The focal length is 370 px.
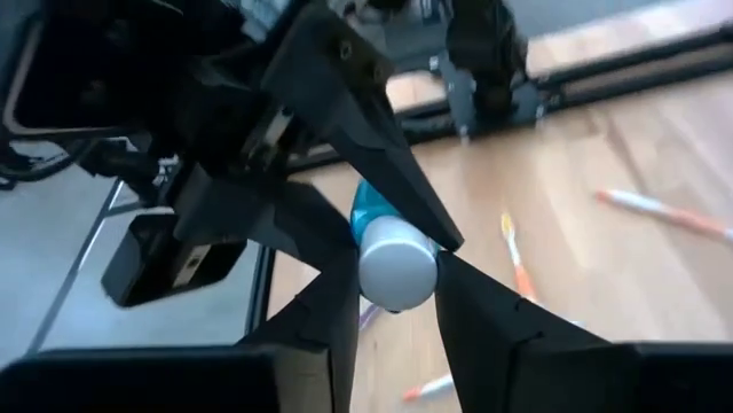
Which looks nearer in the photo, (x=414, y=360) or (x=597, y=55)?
(x=414, y=360)

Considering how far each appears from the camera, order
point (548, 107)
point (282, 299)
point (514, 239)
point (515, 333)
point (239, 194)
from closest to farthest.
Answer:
point (515, 333) < point (239, 194) < point (514, 239) < point (282, 299) < point (548, 107)

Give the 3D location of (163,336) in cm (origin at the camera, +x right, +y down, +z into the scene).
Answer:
(-84.4, 55.3, 154.1)

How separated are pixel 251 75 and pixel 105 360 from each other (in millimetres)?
118

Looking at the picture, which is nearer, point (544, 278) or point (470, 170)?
point (544, 278)

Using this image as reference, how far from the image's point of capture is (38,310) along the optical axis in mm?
1931

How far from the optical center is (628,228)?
414mm

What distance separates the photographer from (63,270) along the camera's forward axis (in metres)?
2.071

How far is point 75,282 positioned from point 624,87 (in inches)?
97.49

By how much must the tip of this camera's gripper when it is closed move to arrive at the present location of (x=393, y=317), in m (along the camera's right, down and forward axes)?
(0.023, 0.114, 0.328)

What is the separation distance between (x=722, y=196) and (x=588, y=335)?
0.493 metres

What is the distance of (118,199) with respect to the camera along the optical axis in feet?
7.722

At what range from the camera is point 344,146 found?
125 millimetres

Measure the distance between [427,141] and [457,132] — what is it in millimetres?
48

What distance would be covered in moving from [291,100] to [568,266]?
392 millimetres

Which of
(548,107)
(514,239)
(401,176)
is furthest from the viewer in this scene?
(548,107)

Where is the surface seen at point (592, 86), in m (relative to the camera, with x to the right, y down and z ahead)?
(0.337, -0.174, 0.545)

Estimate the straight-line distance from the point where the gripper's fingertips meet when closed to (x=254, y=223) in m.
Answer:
0.068

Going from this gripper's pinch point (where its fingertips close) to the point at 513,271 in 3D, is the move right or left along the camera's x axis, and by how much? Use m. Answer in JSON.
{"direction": "right", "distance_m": 0.161}

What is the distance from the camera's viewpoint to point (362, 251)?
0.344ft

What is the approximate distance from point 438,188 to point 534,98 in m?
0.201

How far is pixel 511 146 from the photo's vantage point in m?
0.539

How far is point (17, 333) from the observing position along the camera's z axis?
1866 mm

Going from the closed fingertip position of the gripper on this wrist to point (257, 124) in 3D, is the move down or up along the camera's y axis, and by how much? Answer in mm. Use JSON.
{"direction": "up", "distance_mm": 49}

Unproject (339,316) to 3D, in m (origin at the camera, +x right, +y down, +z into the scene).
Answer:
(-0.005, 0.020, 0.067)

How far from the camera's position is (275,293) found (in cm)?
51.5

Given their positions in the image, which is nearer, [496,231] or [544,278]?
[544,278]
